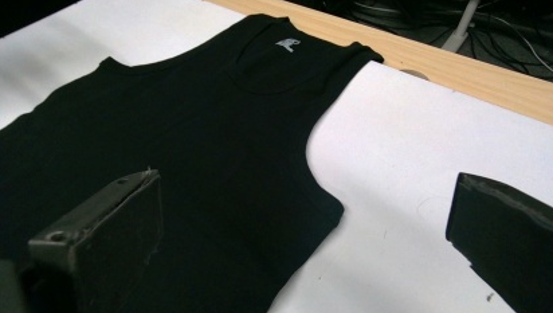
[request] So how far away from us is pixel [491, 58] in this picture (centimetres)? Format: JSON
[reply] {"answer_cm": 130.1}
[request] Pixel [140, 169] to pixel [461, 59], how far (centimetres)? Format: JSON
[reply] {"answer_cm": 39.3}
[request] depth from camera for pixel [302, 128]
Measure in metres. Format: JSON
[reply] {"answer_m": 0.289}
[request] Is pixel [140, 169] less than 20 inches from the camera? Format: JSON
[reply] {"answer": true}
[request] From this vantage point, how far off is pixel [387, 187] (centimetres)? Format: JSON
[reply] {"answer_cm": 24.6}
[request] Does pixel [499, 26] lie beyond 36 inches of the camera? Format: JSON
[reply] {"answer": true}
